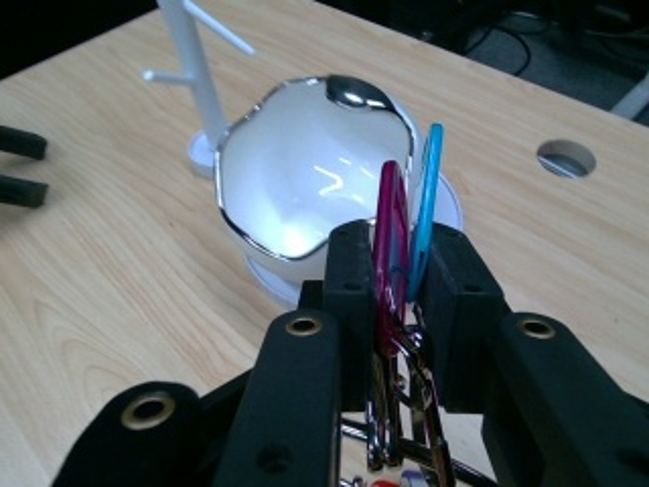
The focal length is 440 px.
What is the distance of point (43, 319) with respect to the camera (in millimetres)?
324

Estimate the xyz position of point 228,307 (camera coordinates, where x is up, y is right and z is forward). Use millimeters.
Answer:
(-45, -67, 315)

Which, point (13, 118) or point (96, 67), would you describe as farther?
point (96, 67)

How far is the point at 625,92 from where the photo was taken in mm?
1426

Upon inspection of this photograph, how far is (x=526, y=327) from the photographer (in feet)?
0.233

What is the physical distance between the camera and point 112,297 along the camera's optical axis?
1.081 ft

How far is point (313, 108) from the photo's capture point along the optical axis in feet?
0.983

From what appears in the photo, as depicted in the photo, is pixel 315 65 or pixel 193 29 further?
pixel 315 65

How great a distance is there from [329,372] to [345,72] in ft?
1.526

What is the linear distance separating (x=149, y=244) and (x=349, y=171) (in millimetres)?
169

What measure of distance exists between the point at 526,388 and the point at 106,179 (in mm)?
419

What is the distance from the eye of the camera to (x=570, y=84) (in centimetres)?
147.7

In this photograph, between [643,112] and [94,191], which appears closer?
[94,191]

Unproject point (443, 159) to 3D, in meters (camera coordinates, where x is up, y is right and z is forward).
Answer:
(0.075, 0.106, 0.384)

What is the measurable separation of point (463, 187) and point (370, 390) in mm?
307

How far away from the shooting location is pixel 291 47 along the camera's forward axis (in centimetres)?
51.8

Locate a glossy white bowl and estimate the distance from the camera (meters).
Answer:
(305, 173), 0.328 meters

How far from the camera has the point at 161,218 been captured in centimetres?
37.3
